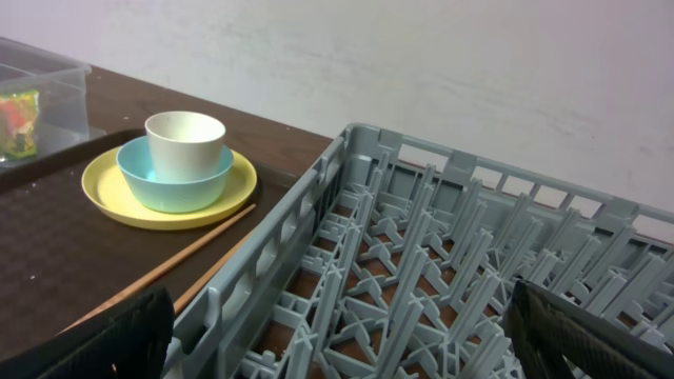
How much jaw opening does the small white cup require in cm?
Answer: Approximately 6.8 cm.
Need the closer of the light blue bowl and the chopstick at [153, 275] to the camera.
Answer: The chopstick.
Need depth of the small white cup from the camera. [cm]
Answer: Approximately 36.9 cm.
